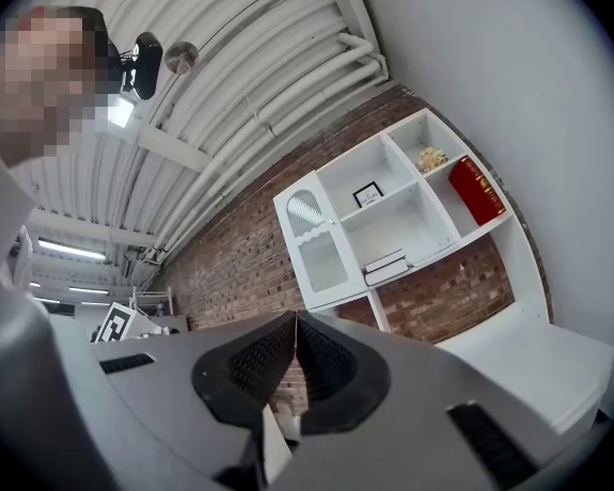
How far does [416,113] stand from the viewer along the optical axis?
1.913ft

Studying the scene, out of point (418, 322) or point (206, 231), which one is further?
point (206, 231)

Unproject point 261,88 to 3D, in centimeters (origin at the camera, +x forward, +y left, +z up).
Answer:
(102.2, 39.8, 138.8)

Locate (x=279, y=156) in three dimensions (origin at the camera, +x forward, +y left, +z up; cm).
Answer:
(142.3, 26.8, 86.9)

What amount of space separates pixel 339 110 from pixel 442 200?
3.728ft

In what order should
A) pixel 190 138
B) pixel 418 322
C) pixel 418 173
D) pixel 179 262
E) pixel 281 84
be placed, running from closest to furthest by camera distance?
pixel 418 173, pixel 418 322, pixel 281 84, pixel 190 138, pixel 179 262

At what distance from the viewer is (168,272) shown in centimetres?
266.5

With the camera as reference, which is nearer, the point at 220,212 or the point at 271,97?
the point at 271,97

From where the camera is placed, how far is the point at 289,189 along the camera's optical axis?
0.888m

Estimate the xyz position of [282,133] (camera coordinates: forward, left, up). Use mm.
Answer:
(1199, 208, 962)

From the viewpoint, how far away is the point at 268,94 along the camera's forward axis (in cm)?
104.0

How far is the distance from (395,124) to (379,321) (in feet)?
3.065

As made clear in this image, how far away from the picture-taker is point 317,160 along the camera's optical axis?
1.219 m

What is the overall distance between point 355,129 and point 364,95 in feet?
1.407

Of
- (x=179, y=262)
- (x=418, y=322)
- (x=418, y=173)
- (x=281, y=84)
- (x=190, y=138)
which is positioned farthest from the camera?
(x=179, y=262)

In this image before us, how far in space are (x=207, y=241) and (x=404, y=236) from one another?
7.034 feet

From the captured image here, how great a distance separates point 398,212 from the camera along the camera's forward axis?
32.22 inches

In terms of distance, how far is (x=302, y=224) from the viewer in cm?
82.1

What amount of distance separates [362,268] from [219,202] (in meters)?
1.694

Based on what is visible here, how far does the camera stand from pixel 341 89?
2.842 ft

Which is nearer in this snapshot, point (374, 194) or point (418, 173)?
point (418, 173)

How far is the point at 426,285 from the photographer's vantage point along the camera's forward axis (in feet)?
2.507

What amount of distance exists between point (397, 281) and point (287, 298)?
2.513 ft
